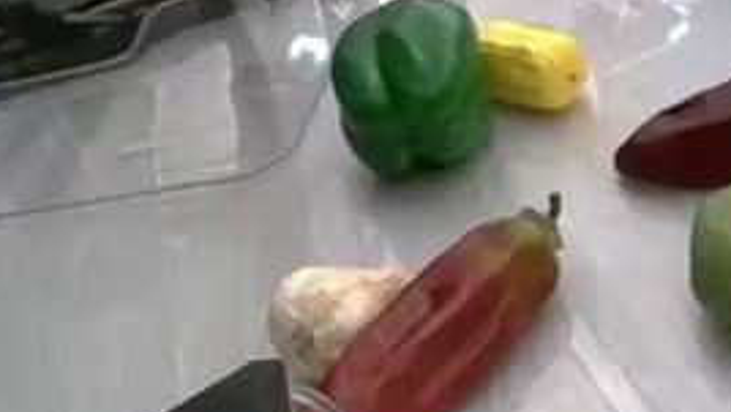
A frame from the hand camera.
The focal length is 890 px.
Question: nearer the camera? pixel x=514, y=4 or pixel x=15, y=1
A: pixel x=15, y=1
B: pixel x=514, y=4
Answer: B

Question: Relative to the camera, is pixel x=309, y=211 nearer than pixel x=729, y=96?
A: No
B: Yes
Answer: A

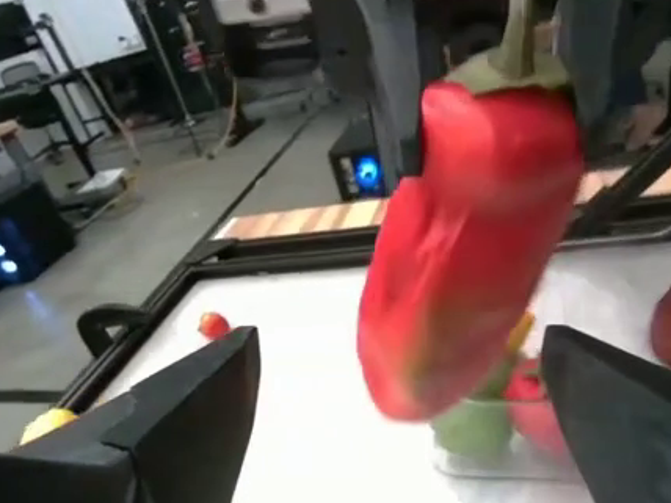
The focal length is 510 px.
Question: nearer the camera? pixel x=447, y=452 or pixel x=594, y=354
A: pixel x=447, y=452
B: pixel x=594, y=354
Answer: B

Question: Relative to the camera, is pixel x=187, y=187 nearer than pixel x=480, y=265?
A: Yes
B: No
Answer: B

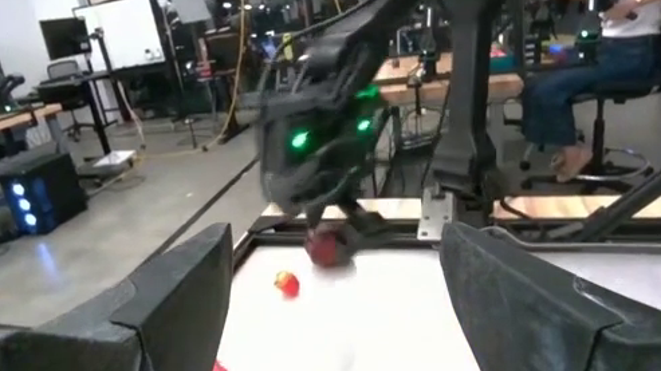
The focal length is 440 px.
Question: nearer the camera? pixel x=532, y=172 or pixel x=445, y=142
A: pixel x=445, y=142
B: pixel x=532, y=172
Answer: A

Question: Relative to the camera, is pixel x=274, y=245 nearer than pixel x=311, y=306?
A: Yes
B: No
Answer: B

